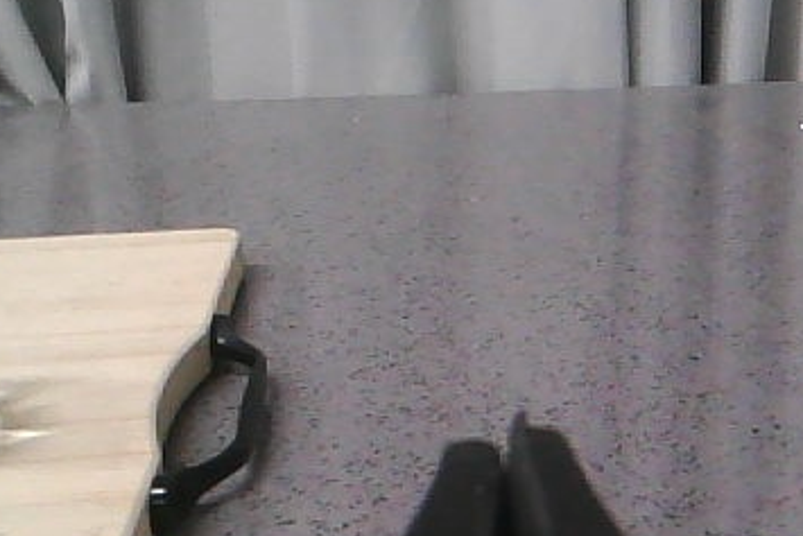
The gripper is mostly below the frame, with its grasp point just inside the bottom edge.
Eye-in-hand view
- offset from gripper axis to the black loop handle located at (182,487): left by 0.08 meters, down by 0.10 meters
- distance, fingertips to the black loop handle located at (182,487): 0.20 meters
